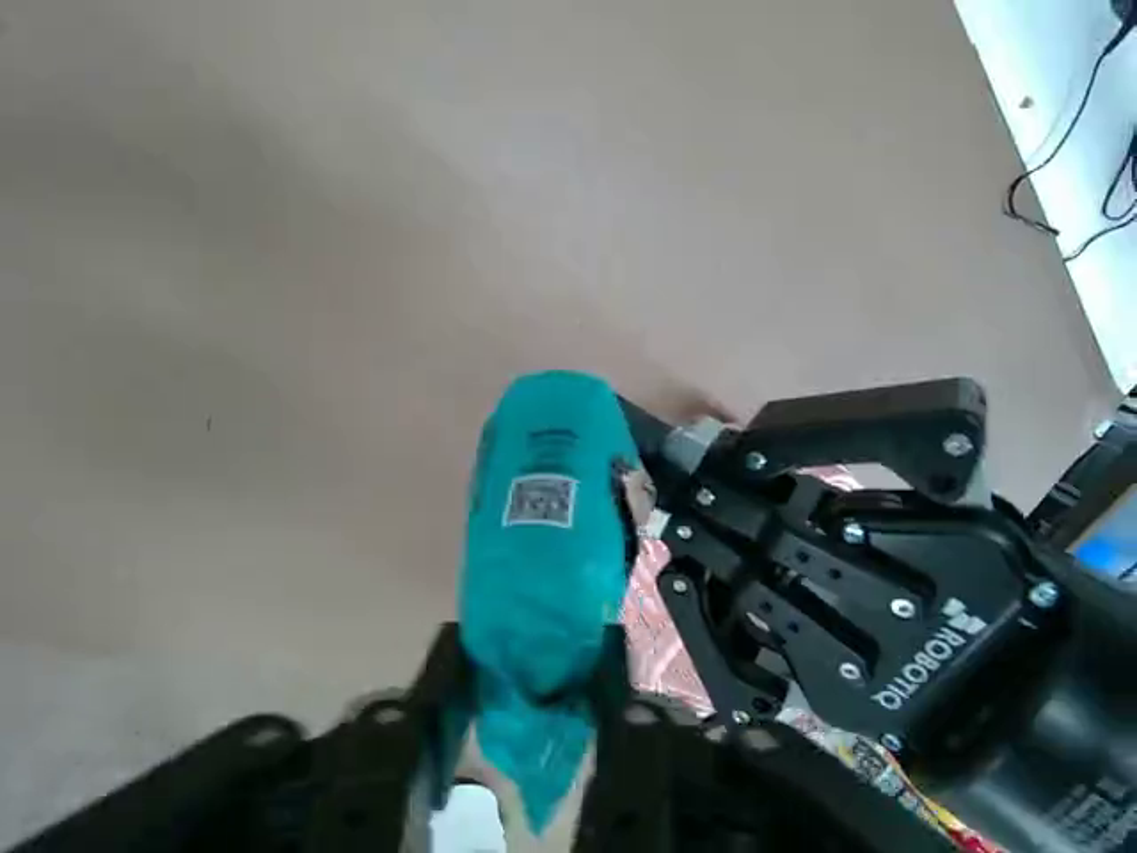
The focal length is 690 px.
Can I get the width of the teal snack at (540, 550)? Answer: 3.3 centimetres
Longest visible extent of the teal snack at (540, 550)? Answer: 9.3 centimetres
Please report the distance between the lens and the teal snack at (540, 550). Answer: 13.4 centimetres
